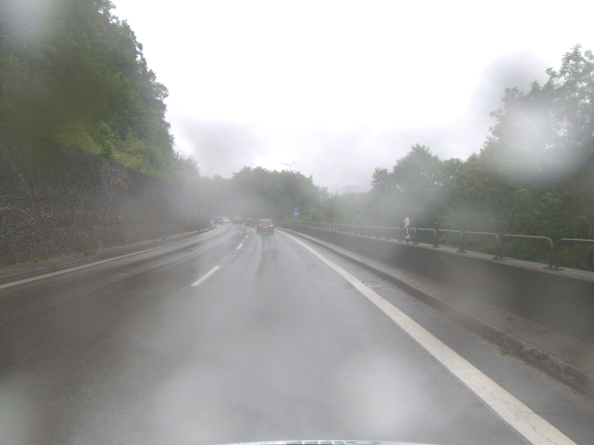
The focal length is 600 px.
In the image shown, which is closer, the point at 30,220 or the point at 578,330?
the point at 578,330

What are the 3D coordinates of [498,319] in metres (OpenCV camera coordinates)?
(2.77, 1.28, 8.24)

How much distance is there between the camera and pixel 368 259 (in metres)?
21.2

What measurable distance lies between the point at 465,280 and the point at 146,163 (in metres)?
48.5

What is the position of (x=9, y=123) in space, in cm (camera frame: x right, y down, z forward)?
(-1035, -342, 2170)

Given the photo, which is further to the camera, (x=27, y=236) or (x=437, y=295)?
(x=27, y=236)

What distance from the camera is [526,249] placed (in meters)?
36.3

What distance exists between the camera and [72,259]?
20.3m

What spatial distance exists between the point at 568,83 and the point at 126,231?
2389cm

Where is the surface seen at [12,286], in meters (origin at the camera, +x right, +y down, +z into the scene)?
(-6.30, 1.34, 13.33)

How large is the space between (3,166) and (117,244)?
34.7 feet

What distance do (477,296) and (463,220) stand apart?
47.2m

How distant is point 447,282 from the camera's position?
12472 millimetres

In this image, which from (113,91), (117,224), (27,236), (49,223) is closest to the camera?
(27,236)

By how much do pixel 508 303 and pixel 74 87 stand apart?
5442 cm

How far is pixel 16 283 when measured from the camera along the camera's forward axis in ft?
44.7

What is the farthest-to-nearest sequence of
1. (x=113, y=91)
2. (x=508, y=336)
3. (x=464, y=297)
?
(x=113, y=91) → (x=464, y=297) → (x=508, y=336)

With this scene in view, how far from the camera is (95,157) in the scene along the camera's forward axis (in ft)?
91.8

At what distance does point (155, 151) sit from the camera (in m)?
65.3

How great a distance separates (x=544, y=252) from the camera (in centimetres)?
3217

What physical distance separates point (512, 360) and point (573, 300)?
1160 mm

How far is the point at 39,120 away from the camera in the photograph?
2178 cm

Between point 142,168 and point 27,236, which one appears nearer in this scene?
point 27,236
